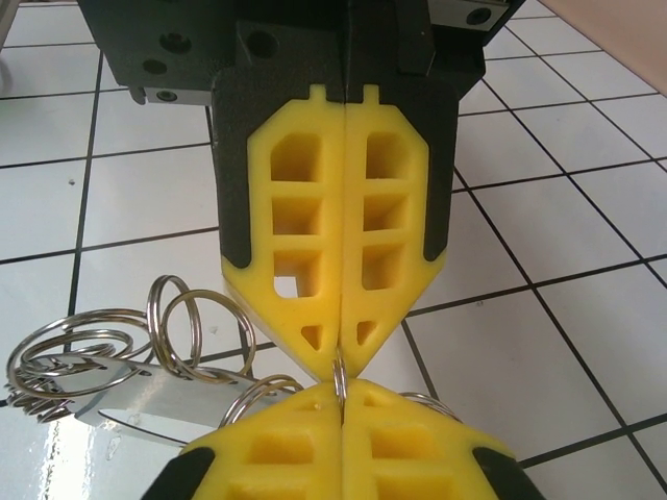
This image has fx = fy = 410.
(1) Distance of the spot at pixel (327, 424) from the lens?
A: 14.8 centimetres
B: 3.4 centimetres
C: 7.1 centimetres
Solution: C
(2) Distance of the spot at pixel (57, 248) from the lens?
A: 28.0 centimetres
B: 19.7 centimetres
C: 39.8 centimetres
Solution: A
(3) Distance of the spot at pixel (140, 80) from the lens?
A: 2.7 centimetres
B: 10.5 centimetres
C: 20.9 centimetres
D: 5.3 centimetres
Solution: B
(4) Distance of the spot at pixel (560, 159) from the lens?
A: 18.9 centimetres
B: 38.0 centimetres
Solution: B
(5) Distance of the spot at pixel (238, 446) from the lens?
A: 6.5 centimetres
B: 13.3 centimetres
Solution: A
